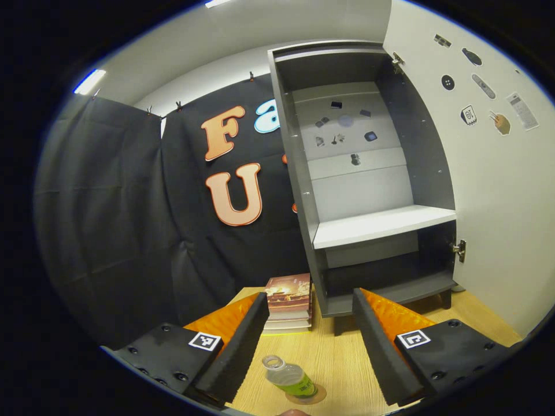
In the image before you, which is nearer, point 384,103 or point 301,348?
point 301,348

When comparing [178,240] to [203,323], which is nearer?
[203,323]

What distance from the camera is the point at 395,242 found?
1.708ft

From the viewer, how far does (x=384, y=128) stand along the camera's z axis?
528 millimetres

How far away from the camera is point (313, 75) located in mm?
498

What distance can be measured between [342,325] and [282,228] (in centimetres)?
52.7

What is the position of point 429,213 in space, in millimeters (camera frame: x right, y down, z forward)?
(365, 15, 334)

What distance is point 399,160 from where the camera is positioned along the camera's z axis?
51.3 centimetres

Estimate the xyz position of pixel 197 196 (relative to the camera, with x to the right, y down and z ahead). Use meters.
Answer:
(-0.453, -0.071, 0.968)

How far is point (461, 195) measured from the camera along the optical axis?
9.27 inches

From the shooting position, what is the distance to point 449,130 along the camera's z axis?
8.69 inches

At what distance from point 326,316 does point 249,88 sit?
1.246 metres

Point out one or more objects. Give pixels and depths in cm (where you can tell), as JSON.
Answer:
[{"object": "grey cabinet", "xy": [299, 174], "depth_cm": 36.4}, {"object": "round coaster", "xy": [319, 393]}, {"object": "clear bottle", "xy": [288, 377]}]

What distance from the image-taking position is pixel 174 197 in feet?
3.038

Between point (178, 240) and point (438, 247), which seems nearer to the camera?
point (438, 247)

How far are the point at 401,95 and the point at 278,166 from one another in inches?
23.52

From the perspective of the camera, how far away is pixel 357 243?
556 millimetres

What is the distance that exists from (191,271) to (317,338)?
2.589 feet
